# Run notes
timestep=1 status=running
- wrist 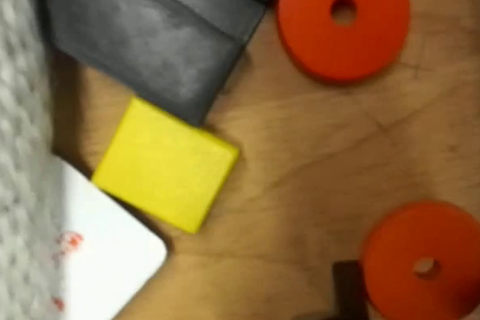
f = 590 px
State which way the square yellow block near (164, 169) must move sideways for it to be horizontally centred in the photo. right
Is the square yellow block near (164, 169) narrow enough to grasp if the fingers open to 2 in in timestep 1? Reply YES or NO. YES
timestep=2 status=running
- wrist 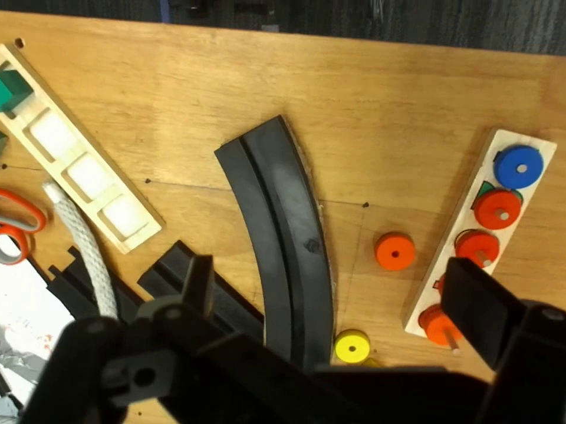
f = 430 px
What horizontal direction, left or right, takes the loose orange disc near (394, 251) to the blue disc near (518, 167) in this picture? right
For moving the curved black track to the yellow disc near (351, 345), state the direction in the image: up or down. down
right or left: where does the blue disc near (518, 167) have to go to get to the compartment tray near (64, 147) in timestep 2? left
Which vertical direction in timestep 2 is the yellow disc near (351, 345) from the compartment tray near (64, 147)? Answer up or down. down
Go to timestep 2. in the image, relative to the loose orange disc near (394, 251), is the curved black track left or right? left
